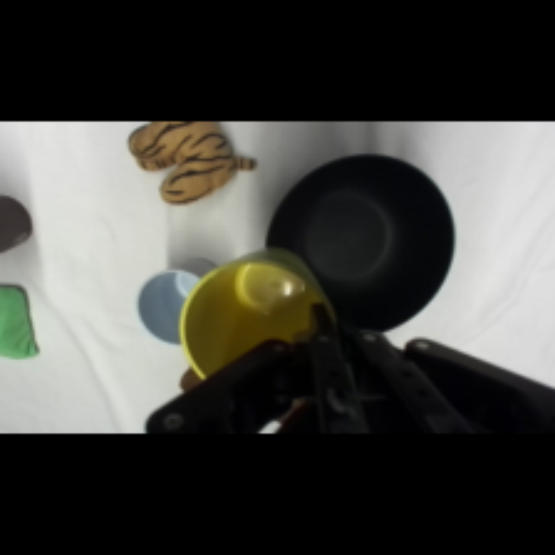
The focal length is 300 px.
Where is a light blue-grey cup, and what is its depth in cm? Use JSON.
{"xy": [169, 303], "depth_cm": 32.9}
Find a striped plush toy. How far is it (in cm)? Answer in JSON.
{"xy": [187, 157], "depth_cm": 25.7}
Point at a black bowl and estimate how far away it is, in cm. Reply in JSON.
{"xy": [362, 239], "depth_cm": 33.5}
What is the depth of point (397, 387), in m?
0.084
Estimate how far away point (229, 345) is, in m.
0.185
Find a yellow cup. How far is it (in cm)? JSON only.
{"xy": [246, 313], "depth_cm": 21.2}
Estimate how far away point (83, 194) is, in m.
0.329
